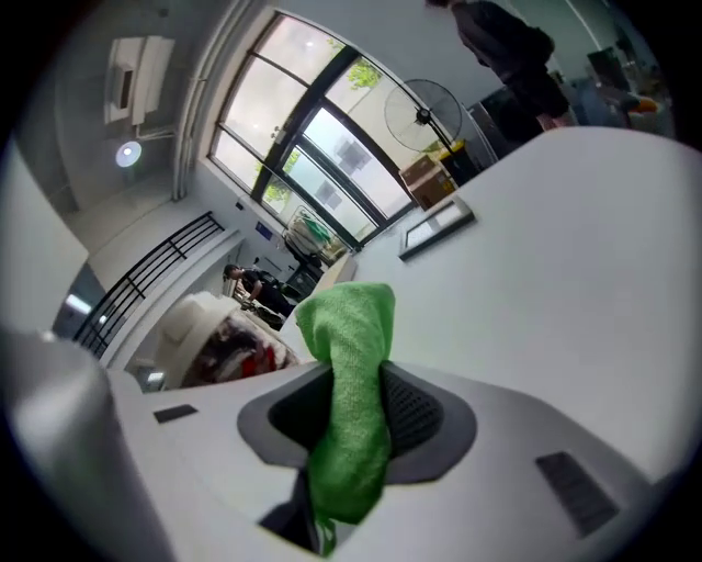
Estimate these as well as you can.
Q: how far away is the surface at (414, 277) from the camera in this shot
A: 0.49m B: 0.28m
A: B
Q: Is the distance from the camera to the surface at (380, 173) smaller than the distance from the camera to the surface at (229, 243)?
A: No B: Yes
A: B
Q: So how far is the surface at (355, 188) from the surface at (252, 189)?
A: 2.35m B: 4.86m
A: A
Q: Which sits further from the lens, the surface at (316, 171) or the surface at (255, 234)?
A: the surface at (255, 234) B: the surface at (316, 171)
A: A
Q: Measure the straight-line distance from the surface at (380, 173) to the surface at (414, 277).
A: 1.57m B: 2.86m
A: B
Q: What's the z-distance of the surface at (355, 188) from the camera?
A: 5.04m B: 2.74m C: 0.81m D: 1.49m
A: B
